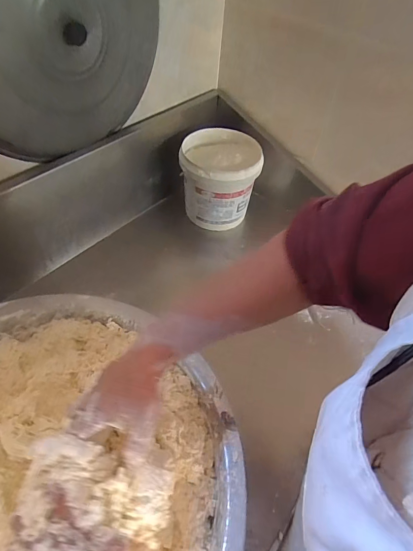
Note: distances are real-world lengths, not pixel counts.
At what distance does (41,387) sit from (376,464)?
0.463 m

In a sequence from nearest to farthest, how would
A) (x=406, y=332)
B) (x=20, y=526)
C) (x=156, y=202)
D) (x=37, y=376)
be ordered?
(x=406, y=332) < (x=20, y=526) < (x=37, y=376) < (x=156, y=202)

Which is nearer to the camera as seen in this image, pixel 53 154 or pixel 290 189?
pixel 53 154

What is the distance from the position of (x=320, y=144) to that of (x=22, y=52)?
78.6cm

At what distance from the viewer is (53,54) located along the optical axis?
599 mm

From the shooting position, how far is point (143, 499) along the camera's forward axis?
0.386 metres

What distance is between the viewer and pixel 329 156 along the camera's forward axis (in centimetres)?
107.3

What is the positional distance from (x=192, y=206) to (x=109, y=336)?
18.78 inches

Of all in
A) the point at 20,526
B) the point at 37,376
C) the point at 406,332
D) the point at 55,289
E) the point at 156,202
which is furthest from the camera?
the point at 156,202

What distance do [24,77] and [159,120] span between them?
0.400m

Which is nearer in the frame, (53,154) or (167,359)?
(167,359)

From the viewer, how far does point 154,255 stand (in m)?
0.915

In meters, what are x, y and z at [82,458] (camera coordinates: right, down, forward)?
(-0.136, 0.200, 0.381)

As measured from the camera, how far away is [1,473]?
435 mm

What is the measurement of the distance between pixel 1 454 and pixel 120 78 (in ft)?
2.383

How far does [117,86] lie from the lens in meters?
0.763

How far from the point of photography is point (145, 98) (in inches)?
33.96

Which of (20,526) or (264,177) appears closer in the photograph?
(20,526)

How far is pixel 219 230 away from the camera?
99.0cm

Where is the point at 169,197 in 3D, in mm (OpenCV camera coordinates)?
(-107, -224, 1006)

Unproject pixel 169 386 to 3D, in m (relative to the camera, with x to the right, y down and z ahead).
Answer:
(-0.055, 0.168, 0.527)

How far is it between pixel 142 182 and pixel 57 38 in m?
0.398

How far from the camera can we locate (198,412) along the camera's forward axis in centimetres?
52.5
